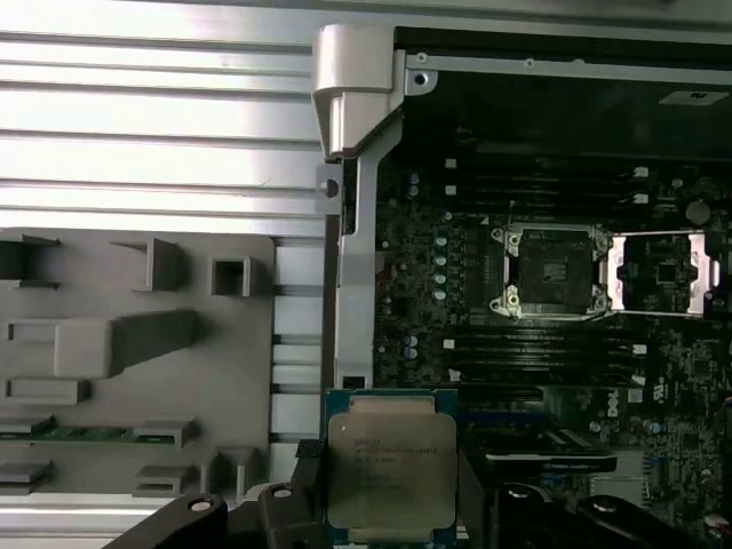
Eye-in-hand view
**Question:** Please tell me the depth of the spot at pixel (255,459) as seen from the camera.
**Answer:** 14.0 in

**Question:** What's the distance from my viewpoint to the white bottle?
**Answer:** not in this picture

